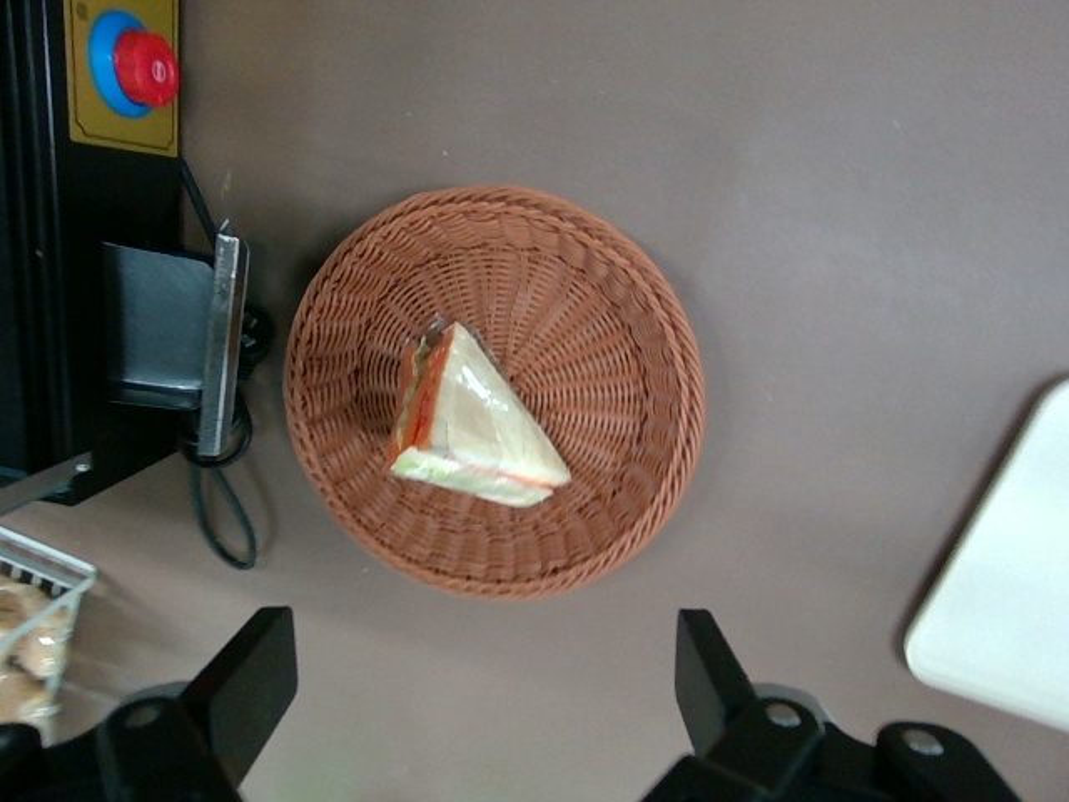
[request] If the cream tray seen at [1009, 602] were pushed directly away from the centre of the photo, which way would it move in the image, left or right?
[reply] Right
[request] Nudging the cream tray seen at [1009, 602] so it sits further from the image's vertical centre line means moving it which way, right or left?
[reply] Right
